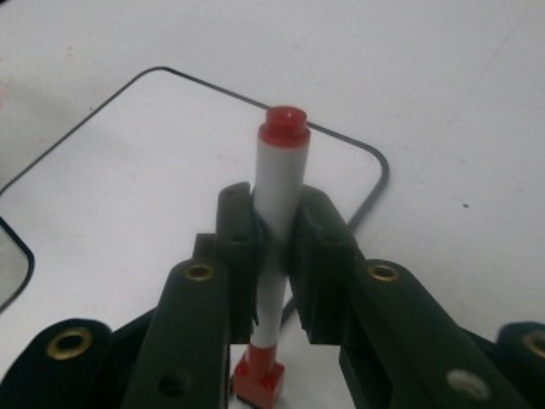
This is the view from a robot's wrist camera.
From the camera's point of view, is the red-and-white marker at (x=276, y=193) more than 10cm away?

no

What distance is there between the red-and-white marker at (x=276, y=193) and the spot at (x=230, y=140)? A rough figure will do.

14cm

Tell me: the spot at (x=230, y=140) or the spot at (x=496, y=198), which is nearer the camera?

the spot at (x=496, y=198)

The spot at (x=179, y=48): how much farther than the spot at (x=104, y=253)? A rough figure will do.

11cm

